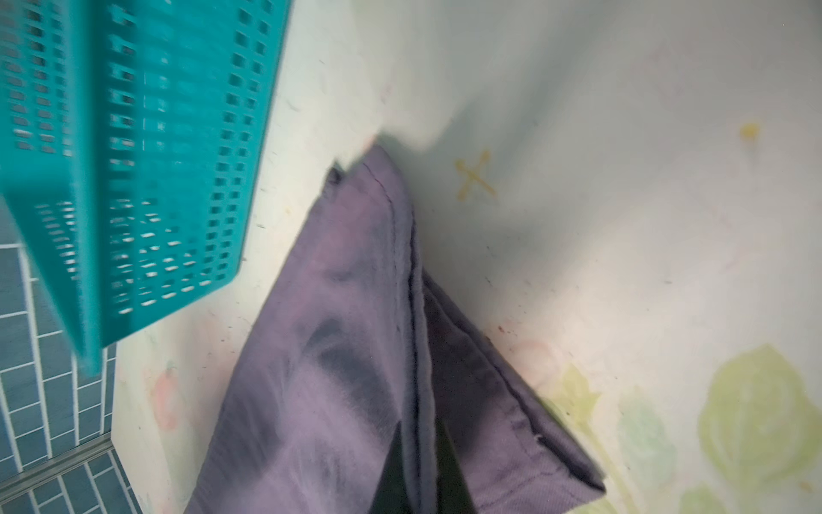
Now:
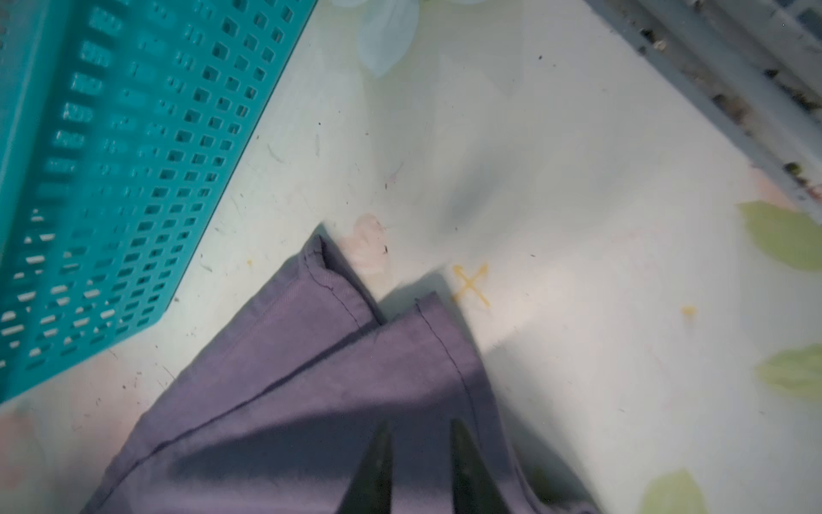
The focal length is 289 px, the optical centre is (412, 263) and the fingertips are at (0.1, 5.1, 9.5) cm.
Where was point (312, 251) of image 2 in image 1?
[329, 182]
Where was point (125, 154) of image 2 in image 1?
[167, 132]
